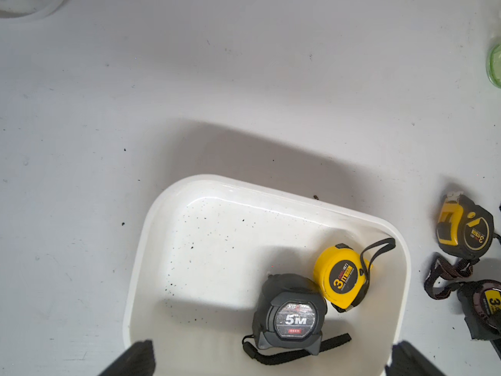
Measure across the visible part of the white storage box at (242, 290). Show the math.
True size: about 24.4 cm
Edges: (133, 268), (400, 322)
Apparent size = sqrt((400 - 133)^2 + (322 - 268)^2) = 272 px
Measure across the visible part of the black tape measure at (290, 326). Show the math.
True size: about 8.9 cm
Edges: (270, 275), (302, 356)
Apparent size = sqrt((302 - 270)^2 + (356 - 275)^2) = 87 px
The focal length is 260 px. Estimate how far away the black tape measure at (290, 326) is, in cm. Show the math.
Depth = focal length * true size / apparent size = 260 * 8.9 / 87 = 26.6 cm
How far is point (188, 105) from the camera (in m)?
0.265
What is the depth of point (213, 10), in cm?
26.7
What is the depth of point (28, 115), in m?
0.236
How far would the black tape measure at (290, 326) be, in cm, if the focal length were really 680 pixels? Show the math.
Depth = focal length * true size / apparent size = 680 * 8.9 / 87 = 69.6 cm
